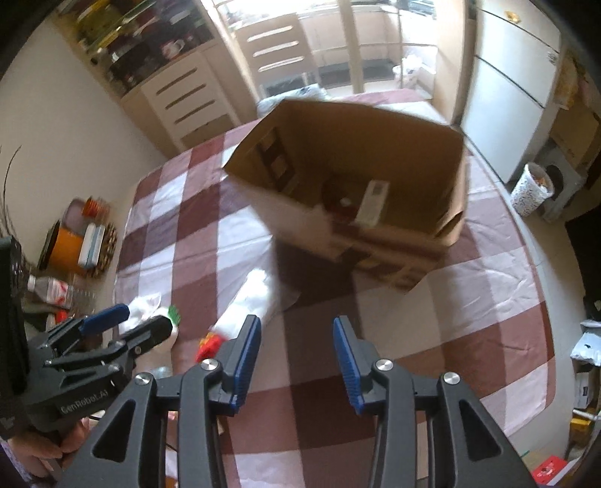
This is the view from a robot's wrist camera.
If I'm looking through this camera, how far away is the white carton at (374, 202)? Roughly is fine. Approx. 12 in.
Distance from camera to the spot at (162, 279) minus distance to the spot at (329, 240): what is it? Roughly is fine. Approx. 7 in.
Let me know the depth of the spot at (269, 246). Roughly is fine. Approx. 14 in.
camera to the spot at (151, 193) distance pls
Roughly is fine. Approx. 20 in.
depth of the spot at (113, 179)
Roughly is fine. Approx. 30 in.
